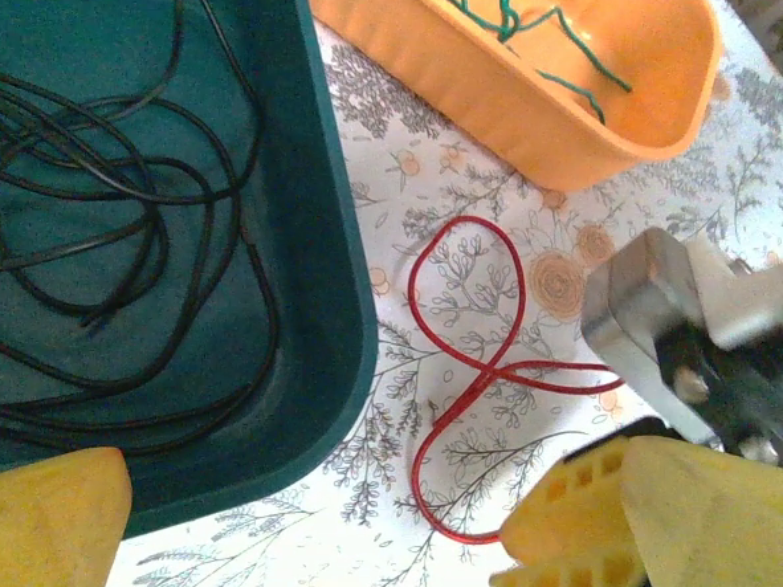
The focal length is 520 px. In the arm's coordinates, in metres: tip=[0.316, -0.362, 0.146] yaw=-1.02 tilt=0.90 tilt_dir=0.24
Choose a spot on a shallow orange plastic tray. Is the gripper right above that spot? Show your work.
Shallow orange plastic tray: at (643, 13)
Going straight down, the gripper lands at: (299, 476)
Offset right in the image ≈ 0.214 m
Offset up in the image ≈ 0.272 m
Image right, in the arm's axes = (cos(yaw), sin(yaw)) = (cos(-1.02), sin(-1.02)) = (0.523, -0.852)
Image up, in the arm's axes = (-sin(yaw), cos(yaw)) = (0.852, 0.523)
Move = offset right × image right + offset up × image up = 0.214 × (0.523, -0.852) + 0.272 × (0.852, 0.523) = (0.344, -0.040) m
Goal = tip + move = (0.316, -0.362) + (0.344, -0.040) = (0.660, -0.402) m
Distance to move = √(0.344² + (-0.040)²) = 0.346 m
Lined up (within 0.02 m)? 0.346 ≥ 0.02, so no
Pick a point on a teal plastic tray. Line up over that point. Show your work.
Teal plastic tray: at (81, 28)
Going straight down, the gripper lands at: (299, 476)
Offset right in the image ≈ -0.093 m
Offset up in the image ≈ 0.184 m
Image right, in the arm's axes = (cos(yaw), sin(yaw)) = (cos(-1.02), sin(-1.02)) = (0.523, -0.852)
Image up, in the arm's axes = (-sin(yaw), cos(yaw)) = (0.852, 0.523)
Move = offset right × image right + offset up × image up = -0.093 × (0.523, -0.852) + 0.184 × (0.852, 0.523) = (0.108, 0.175) m
Goal = tip + move = (0.316, -0.362) + (0.108, 0.175) = (0.424, -0.187) m
Distance to move = √(0.108² + 0.175²) = 0.206 m
Lined up to begin with (within 0.02 m)? 0.206 ≥ 0.02, so no
